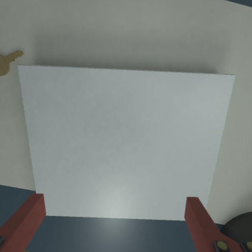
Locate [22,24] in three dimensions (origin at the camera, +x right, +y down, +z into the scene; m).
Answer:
(-0.117, -0.115, 0.203)

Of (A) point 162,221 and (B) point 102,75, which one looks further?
(A) point 162,221

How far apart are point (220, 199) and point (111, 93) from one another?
0.235 m

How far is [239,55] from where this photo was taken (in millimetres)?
206

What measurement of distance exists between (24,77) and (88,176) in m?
0.132

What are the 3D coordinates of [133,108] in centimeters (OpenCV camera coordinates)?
(0.9, -2.0, 19.2)

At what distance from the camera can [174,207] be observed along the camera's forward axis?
23.2cm

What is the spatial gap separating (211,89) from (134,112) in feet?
0.276

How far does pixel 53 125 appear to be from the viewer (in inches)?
7.91

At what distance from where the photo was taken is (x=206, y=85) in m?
0.183

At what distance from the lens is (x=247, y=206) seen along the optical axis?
0.896ft

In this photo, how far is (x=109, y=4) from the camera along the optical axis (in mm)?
194

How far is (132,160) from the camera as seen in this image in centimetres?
21.3

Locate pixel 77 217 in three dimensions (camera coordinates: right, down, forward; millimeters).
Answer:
(-79, 148, 289)

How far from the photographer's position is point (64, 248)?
31.1cm

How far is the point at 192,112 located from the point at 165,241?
23.7 centimetres

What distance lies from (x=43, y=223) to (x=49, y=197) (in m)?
0.099

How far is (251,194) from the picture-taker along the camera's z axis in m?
0.266

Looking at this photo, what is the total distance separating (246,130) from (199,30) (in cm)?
14.3
